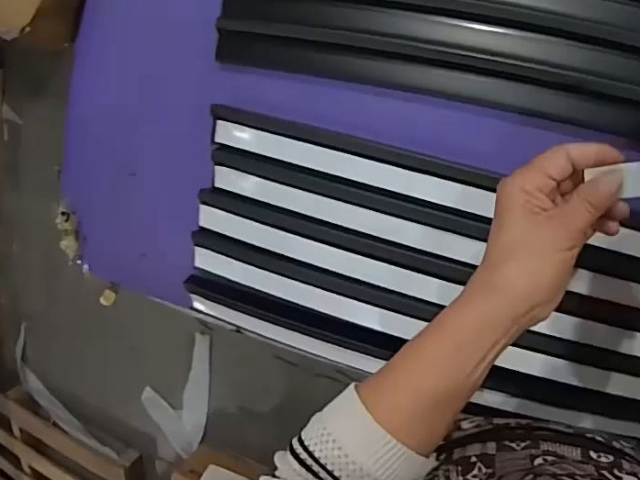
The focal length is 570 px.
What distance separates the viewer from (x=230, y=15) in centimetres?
47.6

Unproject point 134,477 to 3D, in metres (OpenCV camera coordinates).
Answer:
(-0.680, 0.789, 1.749)

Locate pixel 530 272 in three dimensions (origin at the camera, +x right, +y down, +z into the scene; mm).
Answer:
(111, 18, 285)

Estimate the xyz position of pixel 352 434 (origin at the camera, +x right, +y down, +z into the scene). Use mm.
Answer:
(15, 115, 323)

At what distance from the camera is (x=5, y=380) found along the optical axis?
187.0 centimetres

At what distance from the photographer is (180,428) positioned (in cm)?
161.9

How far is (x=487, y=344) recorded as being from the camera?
29.9 cm

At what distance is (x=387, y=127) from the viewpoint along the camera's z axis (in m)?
0.419

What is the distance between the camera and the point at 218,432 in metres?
1.567

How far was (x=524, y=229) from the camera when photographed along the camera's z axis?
28.8cm

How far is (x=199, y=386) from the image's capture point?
1553mm

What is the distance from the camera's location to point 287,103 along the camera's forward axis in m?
0.453
